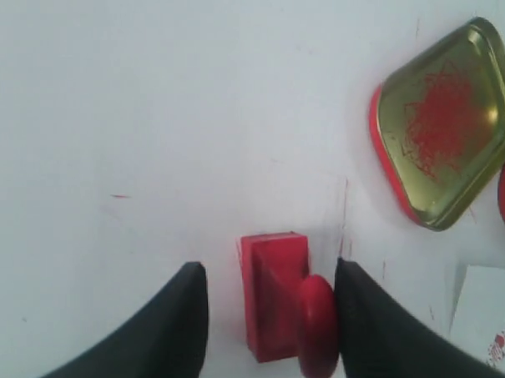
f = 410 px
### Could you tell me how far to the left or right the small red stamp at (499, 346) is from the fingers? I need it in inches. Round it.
6 in to the right or so.

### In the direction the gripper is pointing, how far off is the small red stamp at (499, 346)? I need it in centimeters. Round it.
The small red stamp at (499, 346) is 10 cm ahead.

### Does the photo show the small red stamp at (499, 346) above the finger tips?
No.

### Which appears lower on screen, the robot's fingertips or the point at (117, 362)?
The point at (117, 362) is lower in the image.

